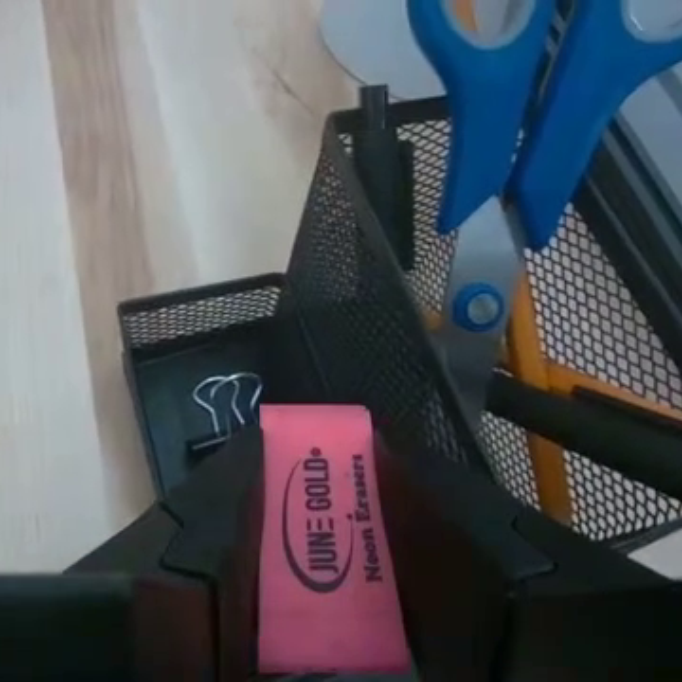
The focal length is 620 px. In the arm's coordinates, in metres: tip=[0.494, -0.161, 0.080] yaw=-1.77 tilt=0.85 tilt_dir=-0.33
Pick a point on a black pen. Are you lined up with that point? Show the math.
Black pen: pixel (629, 446)
Spot straight below the gripper: (320, 447)
Offset right in the picture ≈ 0.060 m
Offset up in the picture ≈ 0.003 m
Picture right, in the arm's axes = (cos(yaw), sin(yaw)) = (cos(-1.77), sin(-1.77)) = (-0.198, -0.980)
Picture up, in the arm's axes = (-sin(yaw), cos(yaw)) = (0.980, -0.198)
Move = offset right · picture right + offset up · picture up = 0.060 · (-0.198, -0.980) + 0.003 · (0.980, -0.198) = (-0.009, -0.059) m
New position = tip + move = (0.494, -0.161) + (-0.009, -0.059) = (0.485, -0.220) m
Length of the move = √((-0.009)² + (-0.059)²) = 0.060 m
Lined up (within 0.02 m)? 0.060 ≥ 0.02, so no
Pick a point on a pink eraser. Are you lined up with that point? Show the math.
Pink eraser: pixel (315, 540)
Spot straight below the gripper: (320, 447)
Offset right in the picture ≈ -0.005 m
Offset up in the picture ≈ -0.017 m
Picture right, in the arm's axes = (cos(yaw), sin(yaw)) = (cos(-1.77), sin(-1.77)) = (-0.198, -0.980)
Picture up, in the arm's axes = (-sin(yaw), cos(yaw)) = (0.980, -0.198)
Move = offset right · picture right + offset up · picture up = -0.005 · (-0.198, -0.980) + (-0.017) · (0.980, -0.198) = (-0.016, 0.008) m
New position = tip + move = (0.494, -0.161) + (-0.016, 0.008) = (0.478, -0.153) m
Length of the move = √((-0.016)² + 0.008²) = 0.018 m
Lined up (within 0.02 m)? 0.018 < 0.02, so yes
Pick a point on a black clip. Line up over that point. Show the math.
Black clip: pixel (222, 402)
Spot straight below the gripper: (320, 447)
Offset right in the picture ≈ -0.010 m
Offset up in the picture ≈ 0.044 m
Picture right, in the arm's axes = (cos(yaw), sin(yaw)) = (cos(-1.77), sin(-1.77)) = (-0.198, -0.980)
Picture up, in the arm's axes = (-sin(yaw), cos(yaw)) = (0.980, -0.198)
Move = offset right · picture right + offset up · picture up = -0.010 · (-0.198, -0.980) + 0.044 · (0.980, -0.198) = (0.045, 0.001) m
New position = tip + move = (0.494, -0.161) + (0.045, 0.001) = (0.539, -0.160) m
Length of the move = √(0.045² + 0.001²) = 0.045 m
Lined up already (within 0.02 m)? 0.045 ≥ 0.02, so no
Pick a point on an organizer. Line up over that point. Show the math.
Organizer: pixel (410, 360)
Spot straight below the gripper: (320, 447)
Offset right in the picture ≈ 0.019 m
Offset up in the picture ≈ 0.019 m
Picture right, in the arm's axes = (cos(yaw), sin(yaw)) = (cos(-1.77), sin(-1.77)) = (-0.198, -0.980)
Picture up, in the arm's axes = (-sin(yaw), cos(yaw)) = (0.980, -0.198)
Move = offset right · picture right + offset up · picture up = 0.019 · (-0.198, -0.980) + 0.019 · (0.980, -0.198) = (0.015, -0.022) m
New position = tip + move = (0.494, -0.161) + (0.015, -0.022) = (0.509, -0.183) m
Length of the move = √(0.015² + (-0.022)²) = 0.027 m
Lined up already (within 0.02 m)? 0.027 ≥ 0.02, so no
